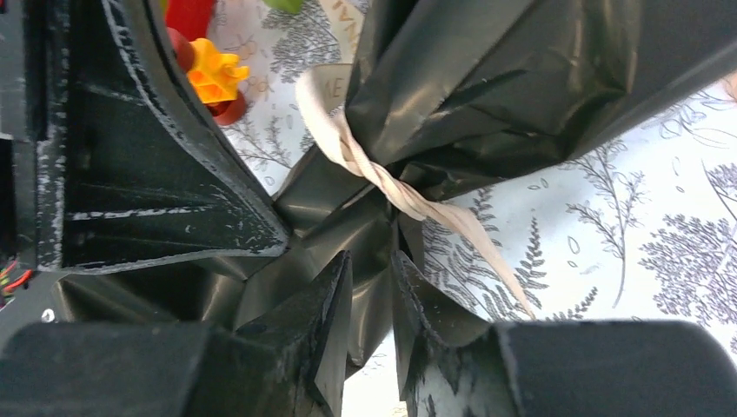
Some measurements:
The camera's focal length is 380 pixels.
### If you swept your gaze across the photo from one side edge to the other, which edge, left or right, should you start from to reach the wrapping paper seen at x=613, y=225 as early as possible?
right

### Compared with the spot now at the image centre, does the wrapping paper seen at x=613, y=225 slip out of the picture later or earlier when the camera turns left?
earlier

